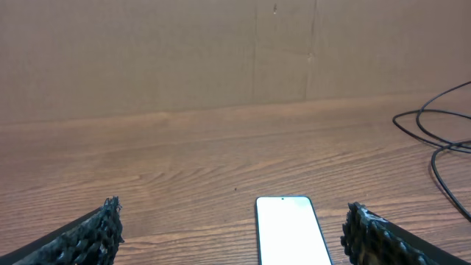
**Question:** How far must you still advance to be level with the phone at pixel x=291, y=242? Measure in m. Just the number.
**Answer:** 0.119

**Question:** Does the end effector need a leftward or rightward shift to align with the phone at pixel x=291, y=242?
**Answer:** right

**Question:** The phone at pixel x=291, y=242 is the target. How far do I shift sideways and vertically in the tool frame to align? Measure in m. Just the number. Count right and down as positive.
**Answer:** (0.064, 0.160)

